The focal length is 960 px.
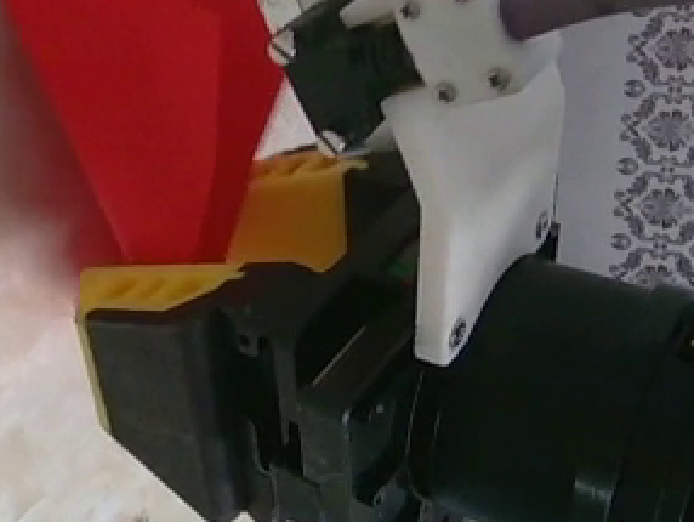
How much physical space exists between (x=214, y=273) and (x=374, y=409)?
0.166 feet

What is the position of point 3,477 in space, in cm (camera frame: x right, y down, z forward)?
(-10.5, 6.7, 28.1)

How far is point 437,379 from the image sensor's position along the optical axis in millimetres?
194

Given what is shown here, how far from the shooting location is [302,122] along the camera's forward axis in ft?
1.346

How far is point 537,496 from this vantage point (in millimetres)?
187

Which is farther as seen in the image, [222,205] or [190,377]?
[222,205]

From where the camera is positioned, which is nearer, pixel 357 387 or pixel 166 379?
pixel 357 387

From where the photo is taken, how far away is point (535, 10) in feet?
0.518

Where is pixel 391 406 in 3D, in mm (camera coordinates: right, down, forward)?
(8, 27, 186)

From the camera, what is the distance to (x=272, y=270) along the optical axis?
19.9 cm

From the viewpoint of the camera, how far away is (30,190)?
0.903 feet

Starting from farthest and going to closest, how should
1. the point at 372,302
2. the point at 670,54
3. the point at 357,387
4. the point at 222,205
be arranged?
the point at 670,54 > the point at 222,205 > the point at 372,302 > the point at 357,387

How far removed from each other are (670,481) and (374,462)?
5.0 cm

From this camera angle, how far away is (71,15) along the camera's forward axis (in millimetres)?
243

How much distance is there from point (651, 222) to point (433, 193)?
64.3 centimetres

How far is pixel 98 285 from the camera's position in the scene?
227 millimetres

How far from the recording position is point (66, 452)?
30.6cm

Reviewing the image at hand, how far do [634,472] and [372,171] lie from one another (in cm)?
9.3

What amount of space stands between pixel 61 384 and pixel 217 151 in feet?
0.361

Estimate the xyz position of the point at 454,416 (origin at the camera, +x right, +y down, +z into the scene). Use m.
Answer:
(0.020, 0.030, 0.193)

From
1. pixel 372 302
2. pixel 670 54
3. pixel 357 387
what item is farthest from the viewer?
pixel 670 54

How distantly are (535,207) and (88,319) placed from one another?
0.321 ft

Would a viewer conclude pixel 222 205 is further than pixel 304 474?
Yes
